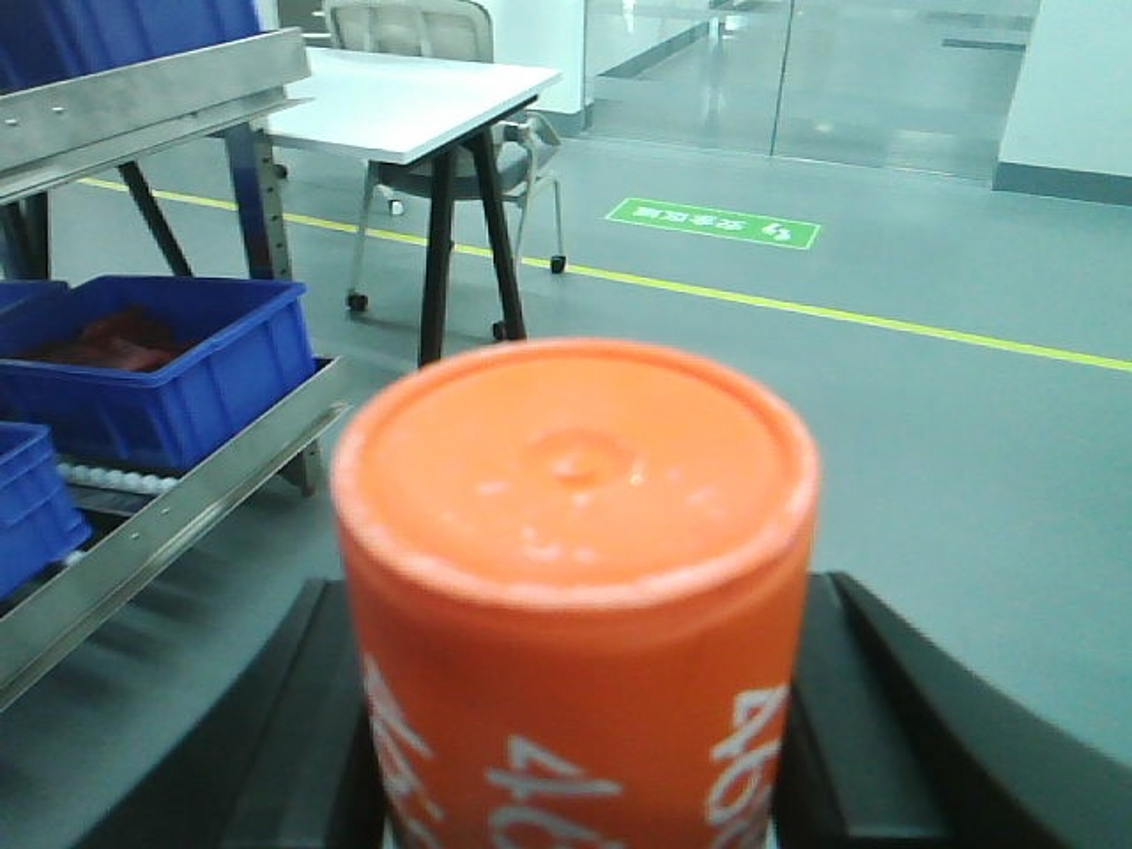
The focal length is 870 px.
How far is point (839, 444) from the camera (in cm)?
205.6
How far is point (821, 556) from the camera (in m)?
1.709
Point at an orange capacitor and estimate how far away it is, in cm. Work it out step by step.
Pixel: (575, 533)
Edges: (349, 593), (805, 593)
Apparent span = 805 − 349 = 456 px
Physical span ≈ 4.1 cm
Distance from the camera = focal length × physical span ÷ apparent span = 870 × 4.1 ÷ 456 = 7.8 cm
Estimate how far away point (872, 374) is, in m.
2.349
